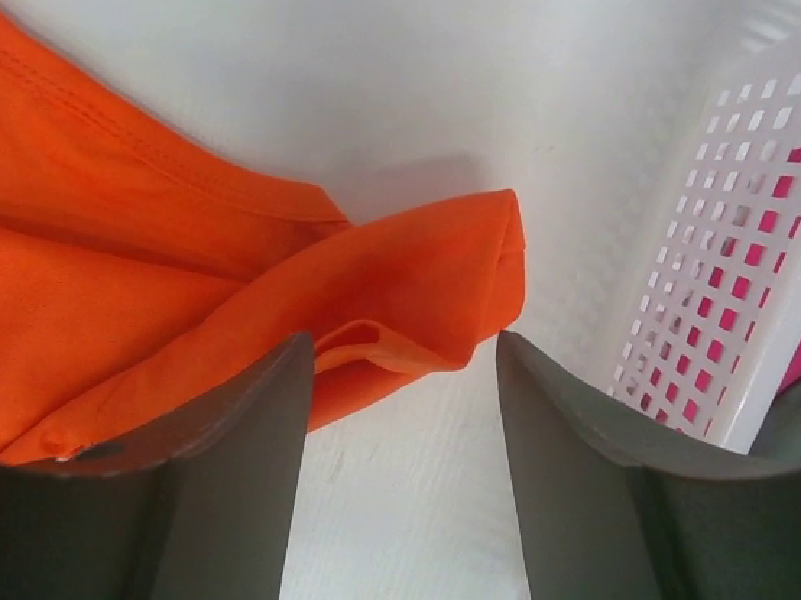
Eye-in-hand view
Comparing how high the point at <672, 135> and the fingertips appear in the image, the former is higher.
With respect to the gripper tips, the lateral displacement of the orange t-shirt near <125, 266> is 96mm to the left.
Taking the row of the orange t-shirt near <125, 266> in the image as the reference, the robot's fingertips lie below it.
